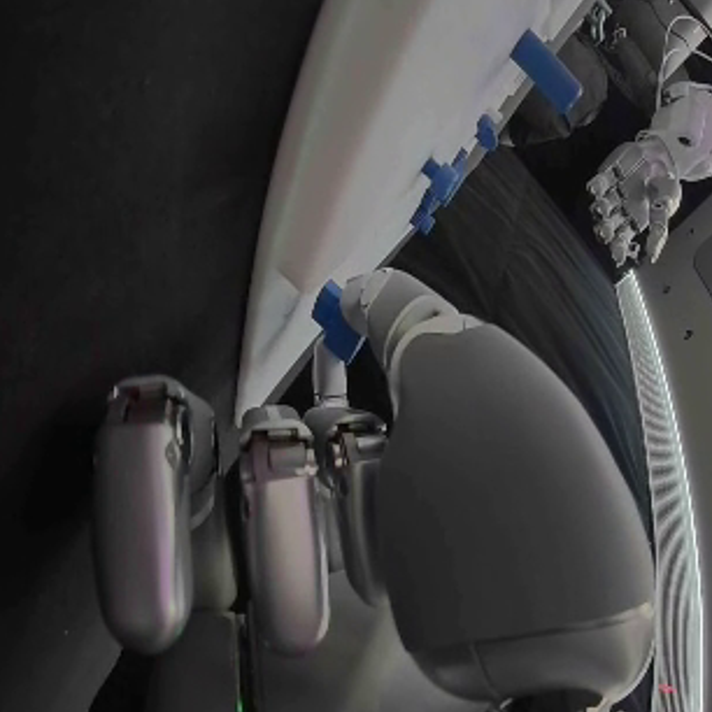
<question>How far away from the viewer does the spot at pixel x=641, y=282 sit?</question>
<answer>Around 2.12 m.</answer>
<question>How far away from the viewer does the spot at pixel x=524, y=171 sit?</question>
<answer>Around 2.27 m.</answer>
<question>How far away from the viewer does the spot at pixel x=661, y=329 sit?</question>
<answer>Around 1.64 m.</answer>
